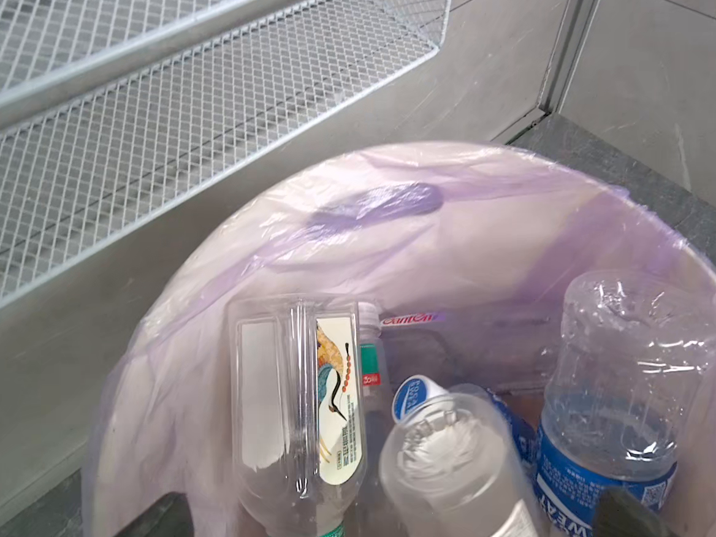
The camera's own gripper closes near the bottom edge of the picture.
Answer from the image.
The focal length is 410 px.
lateral move to align with the bottle @ (637, 328): 11.3 centimeters to the right
axial distance tip to the bin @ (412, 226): 19.4 centimeters
the bottle @ (637, 328) ahead of fingertips along the gripper's pointing direction: 9.6 centimeters
the bin side-to-side offset from the gripper axis: 1.6 centimeters to the right
